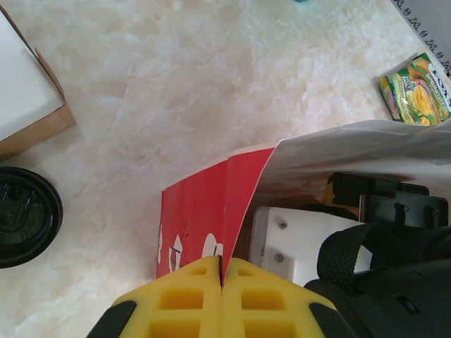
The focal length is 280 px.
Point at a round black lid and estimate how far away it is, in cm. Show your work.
Position in the image: (30, 201)
Endpoints: (31, 172), (31, 258)
Span in pixels = 258 − 172 = 86 px
Physical span ≈ 7.9 cm
Distance from the camera = focal length × physical span ÷ span in pixels = 280 × 7.9 ÷ 86 = 25.7 cm
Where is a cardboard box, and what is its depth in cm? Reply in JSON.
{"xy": [24, 132], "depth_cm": 24.3}
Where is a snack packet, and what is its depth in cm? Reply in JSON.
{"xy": [417, 95], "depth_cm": 45.9}
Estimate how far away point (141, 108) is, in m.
0.330
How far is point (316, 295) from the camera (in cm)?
6.8
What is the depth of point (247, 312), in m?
0.061
